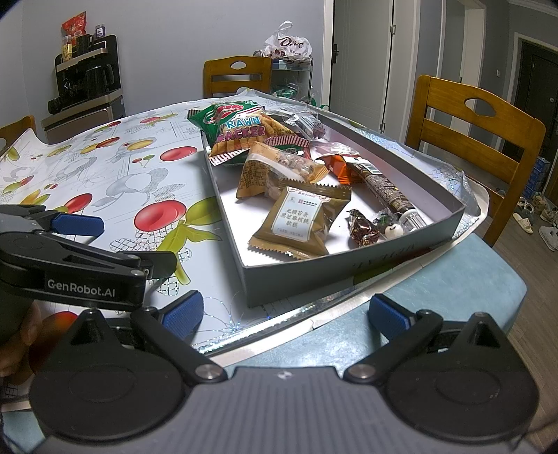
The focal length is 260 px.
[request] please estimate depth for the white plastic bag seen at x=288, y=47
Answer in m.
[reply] About 1.17 m.
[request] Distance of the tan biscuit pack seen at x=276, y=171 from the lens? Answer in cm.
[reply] About 22 cm.
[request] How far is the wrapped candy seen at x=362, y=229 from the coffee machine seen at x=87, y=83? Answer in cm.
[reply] About 151 cm.
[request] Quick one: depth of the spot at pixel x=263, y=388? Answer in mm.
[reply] About 50 mm.
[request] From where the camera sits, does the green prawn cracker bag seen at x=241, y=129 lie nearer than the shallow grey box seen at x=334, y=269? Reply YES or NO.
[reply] NO.
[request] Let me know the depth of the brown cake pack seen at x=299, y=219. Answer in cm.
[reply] About 18 cm.
